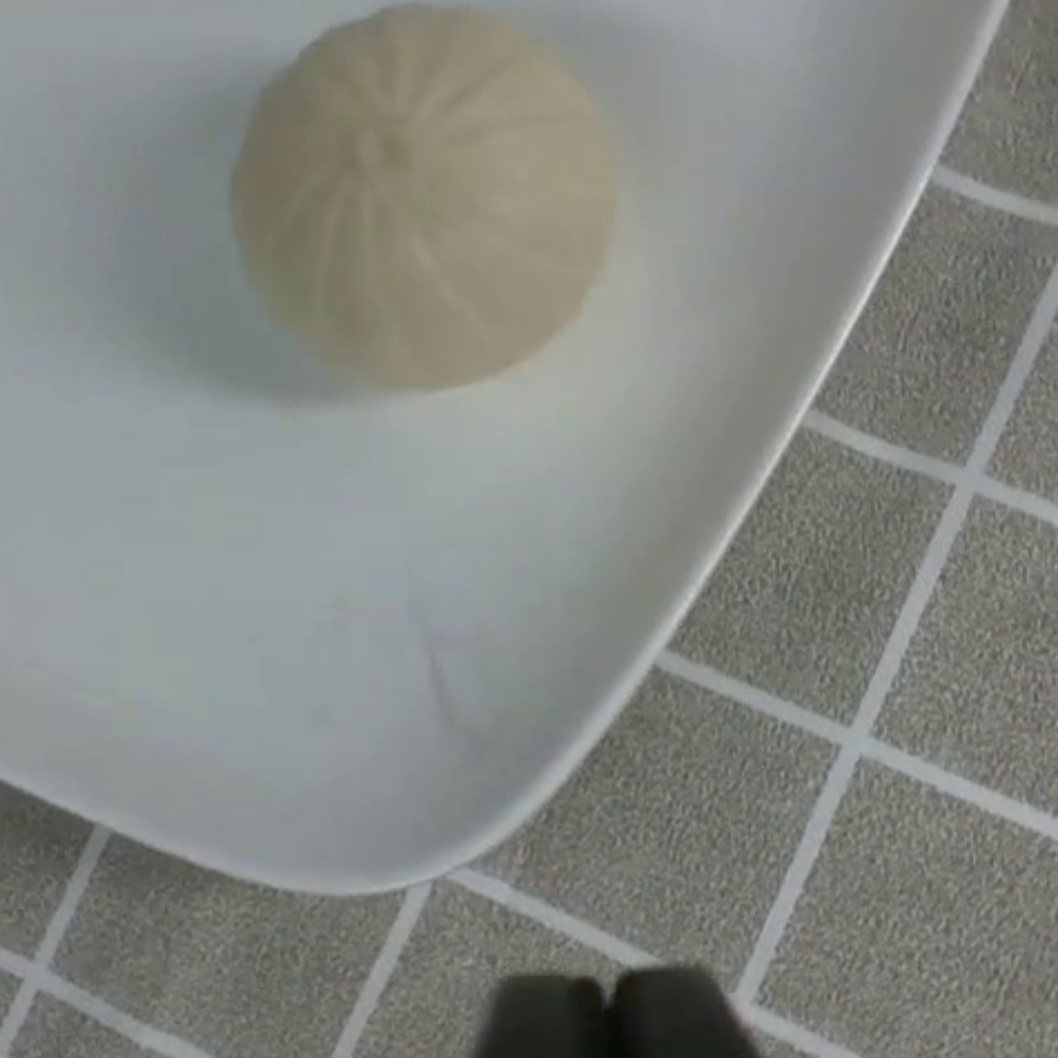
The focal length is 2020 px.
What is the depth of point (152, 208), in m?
0.313
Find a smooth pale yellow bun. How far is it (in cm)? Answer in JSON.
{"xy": [419, 194], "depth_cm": 26.3}
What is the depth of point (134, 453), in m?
0.307
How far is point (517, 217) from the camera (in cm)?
26.6
